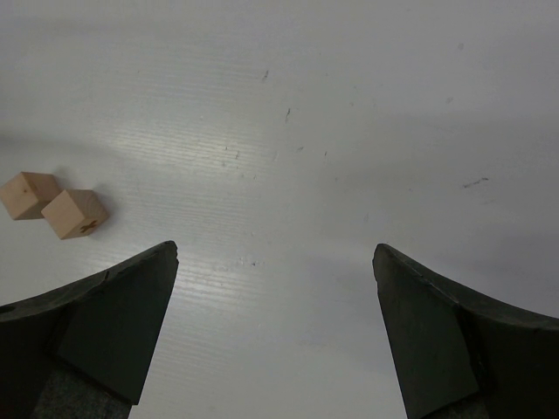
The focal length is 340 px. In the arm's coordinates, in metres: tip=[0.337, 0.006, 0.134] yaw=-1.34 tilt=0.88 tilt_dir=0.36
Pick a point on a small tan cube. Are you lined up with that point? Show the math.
Small tan cube: at (74, 213)
Going straight down, the gripper lands at: (306, 229)
Error right in the picture ≈ -0.180 m
Error up in the picture ≈ 0.012 m
Picture right, in the arm's axes = (cos(yaw), sin(yaw)) = (cos(-1.34), sin(-1.34)) = (0.229, -0.973)
Picture up, in the arm's axes = (-sin(yaw), cos(yaw)) = (0.973, 0.229)
Move = error right · picture right + error up · picture up = -0.180 · (0.229, -0.973) + 0.012 · (0.973, 0.229) = (-0.030, 0.178) m
New position = tip + move = (0.337, 0.006) + (-0.030, 0.178) = (0.307, 0.184) m
Distance to move = √((-0.030)² + 0.178²) = 0.181 m
Lined up (within 0.02 m)? 0.181 ≥ 0.02, so no
